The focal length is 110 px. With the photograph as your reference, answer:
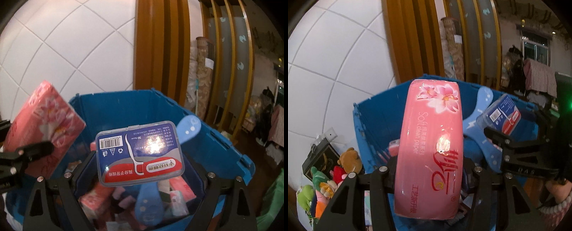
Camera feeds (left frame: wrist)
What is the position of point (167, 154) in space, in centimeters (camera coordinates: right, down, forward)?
(2.4, 2.9, 9.1)

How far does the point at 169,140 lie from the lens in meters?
0.10

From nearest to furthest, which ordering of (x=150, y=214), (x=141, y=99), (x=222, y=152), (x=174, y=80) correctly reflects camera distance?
(x=150, y=214) < (x=222, y=152) < (x=141, y=99) < (x=174, y=80)

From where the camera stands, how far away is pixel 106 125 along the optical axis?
58.2 cm

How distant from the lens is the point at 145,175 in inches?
3.39

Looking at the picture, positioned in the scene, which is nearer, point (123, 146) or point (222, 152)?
point (123, 146)

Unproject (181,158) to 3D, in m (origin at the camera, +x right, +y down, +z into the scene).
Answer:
(0.037, 0.033, 0.088)

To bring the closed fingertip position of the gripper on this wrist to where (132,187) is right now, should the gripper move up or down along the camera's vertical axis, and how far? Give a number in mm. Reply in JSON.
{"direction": "down", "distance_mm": 102}

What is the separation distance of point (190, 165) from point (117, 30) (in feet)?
3.00

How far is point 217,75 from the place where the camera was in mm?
893

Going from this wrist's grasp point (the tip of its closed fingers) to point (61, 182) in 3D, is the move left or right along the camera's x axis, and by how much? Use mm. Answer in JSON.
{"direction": "left", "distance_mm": 60}

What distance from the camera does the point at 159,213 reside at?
14.2 centimetres

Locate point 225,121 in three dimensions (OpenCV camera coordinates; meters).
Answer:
(0.985, -0.001, 0.976)

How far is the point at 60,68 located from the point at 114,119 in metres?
0.59

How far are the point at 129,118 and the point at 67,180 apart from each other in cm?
53.9

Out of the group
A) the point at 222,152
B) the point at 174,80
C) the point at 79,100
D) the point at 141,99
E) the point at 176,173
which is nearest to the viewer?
the point at 176,173

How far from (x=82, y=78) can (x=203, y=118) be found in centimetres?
128.3

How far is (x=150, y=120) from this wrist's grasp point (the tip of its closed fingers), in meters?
0.45

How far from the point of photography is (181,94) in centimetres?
90.3

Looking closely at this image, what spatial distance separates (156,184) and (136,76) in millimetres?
710

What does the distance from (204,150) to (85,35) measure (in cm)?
94.0

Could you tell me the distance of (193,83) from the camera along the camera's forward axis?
895 mm

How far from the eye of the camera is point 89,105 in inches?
20.35

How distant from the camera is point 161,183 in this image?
234 millimetres

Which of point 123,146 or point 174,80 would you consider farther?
point 174,80

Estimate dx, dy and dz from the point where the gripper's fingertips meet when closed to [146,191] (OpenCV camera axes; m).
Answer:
(0.011, 0.099, 0.051)
